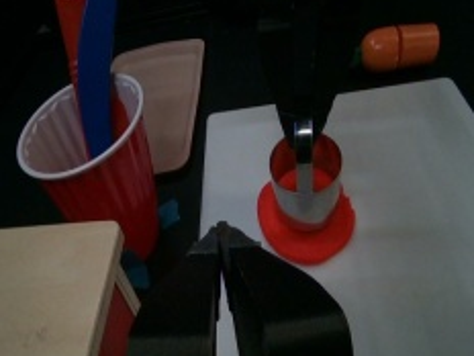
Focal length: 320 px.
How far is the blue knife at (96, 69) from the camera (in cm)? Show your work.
Actual span ≈ 2.4 cm
Endpoints: (77, 69), (108, 70)
Apparent span = sqrt((108 - 77)^2 + (70 - 69)^2) = 31 px
Depth = focal length * actual span / apparent span = 320 * 2.4 / 31 = 24.8 cm
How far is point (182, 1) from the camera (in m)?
0.58
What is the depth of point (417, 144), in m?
0.31
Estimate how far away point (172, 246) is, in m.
0.30
